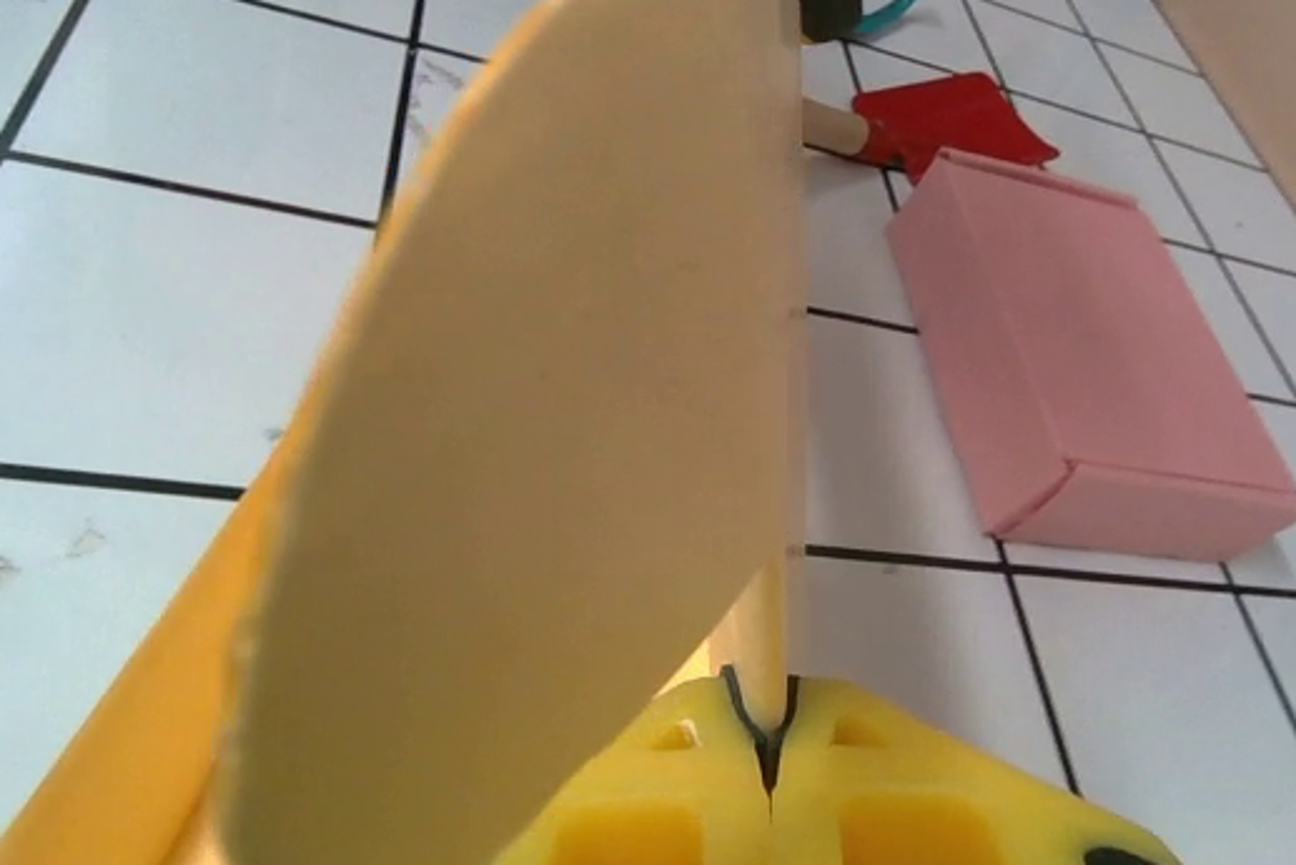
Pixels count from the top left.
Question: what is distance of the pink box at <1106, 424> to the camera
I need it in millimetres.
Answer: The range from the camera to the pink box at <1106, 424> is 314 millimetres.

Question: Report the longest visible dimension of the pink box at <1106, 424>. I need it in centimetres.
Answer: The length of the pink box at <1106, 424> is about 16.9 centimetres.

